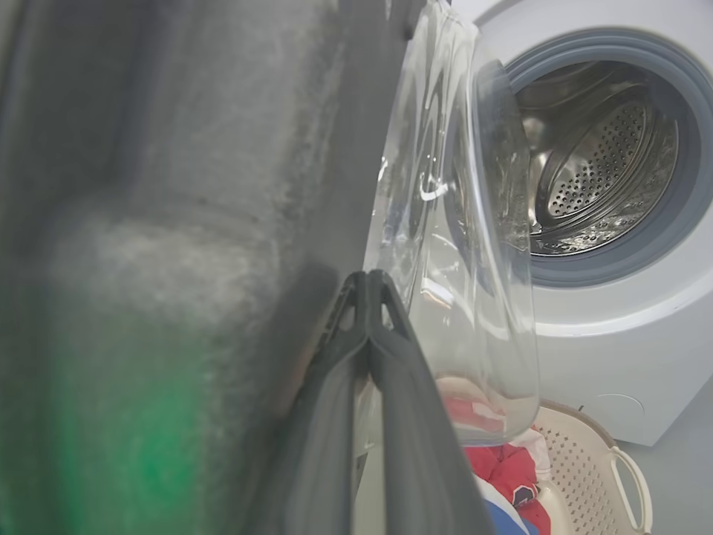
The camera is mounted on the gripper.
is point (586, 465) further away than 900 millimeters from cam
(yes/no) no
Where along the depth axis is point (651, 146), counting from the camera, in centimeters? 70.9 centimeters
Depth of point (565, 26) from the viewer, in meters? 0.385 meters
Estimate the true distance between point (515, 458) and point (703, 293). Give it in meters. 0.363 meters
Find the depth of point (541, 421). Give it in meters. 0.565 meters
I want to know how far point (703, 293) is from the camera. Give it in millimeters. 464 millimeters
